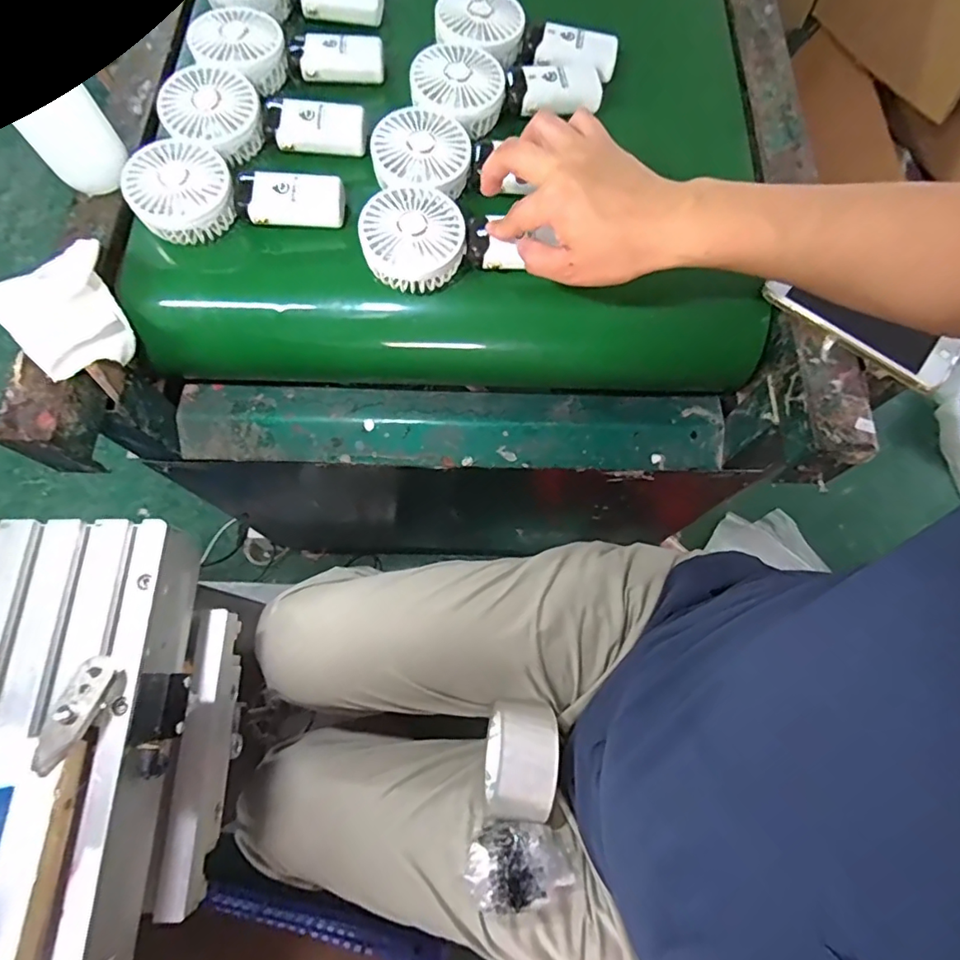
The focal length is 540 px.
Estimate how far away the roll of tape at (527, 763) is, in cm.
48.5
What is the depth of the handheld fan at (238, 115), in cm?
51.2
